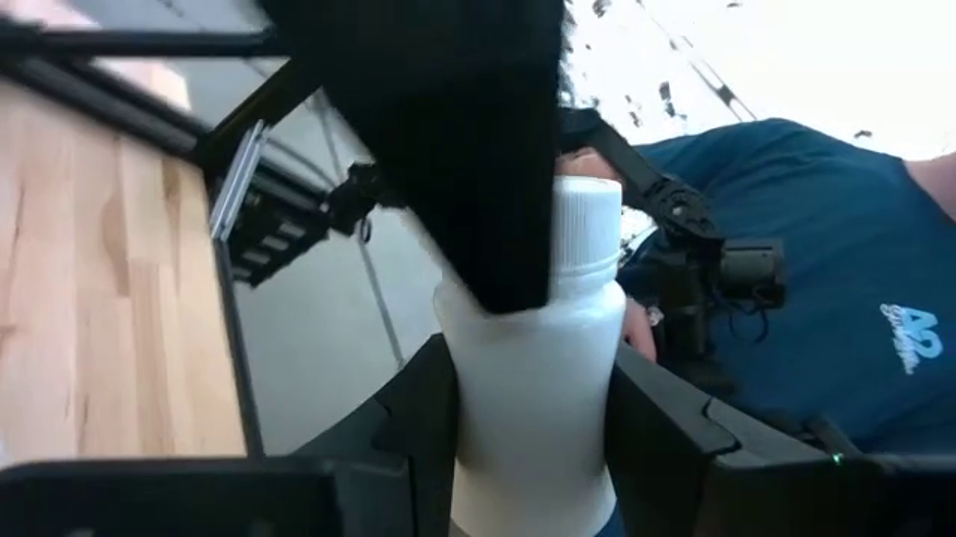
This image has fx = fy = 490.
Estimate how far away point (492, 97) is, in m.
0.062
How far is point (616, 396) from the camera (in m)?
0.087
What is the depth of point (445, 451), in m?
0.082
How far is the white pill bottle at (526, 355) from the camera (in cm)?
8.9
